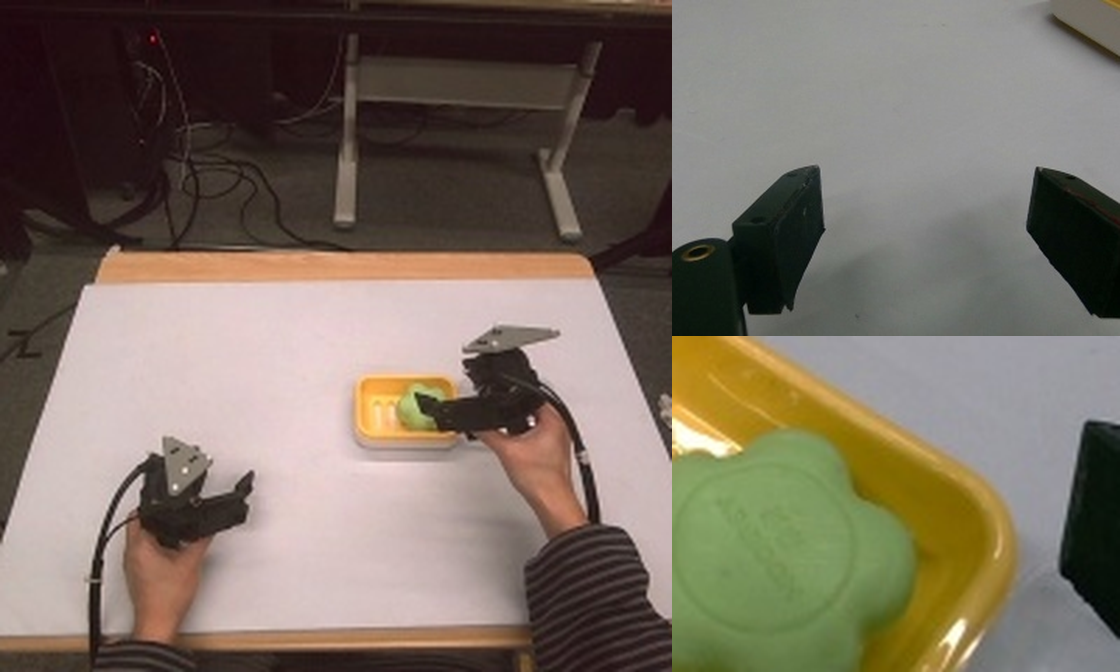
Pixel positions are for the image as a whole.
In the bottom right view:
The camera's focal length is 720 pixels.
Operator: Checking: how far is the surface at [686, 614] from my camera right now? No need to be exact. Tell me briefly.
Robot: Looks like 6 inches.
Operator: State how much farther from the camera the surface at [732, 446] is than the surface at [1091, 581]. No need to be exact. Tell me briefly.
Robot: It's 4 inches deeper.
Operator: distance from camera to the green flower-shaped soap at [769, 571]? No need to be exact. Tell me briefly.
Robot: Depth: 6 inches.
Operator: What distance separates the yellow soap dish at [960, 535] from the green flower-shaped soap at [769, 571]? No need to be exact. Tell me briefly.
Robot: Just about 2 inches.
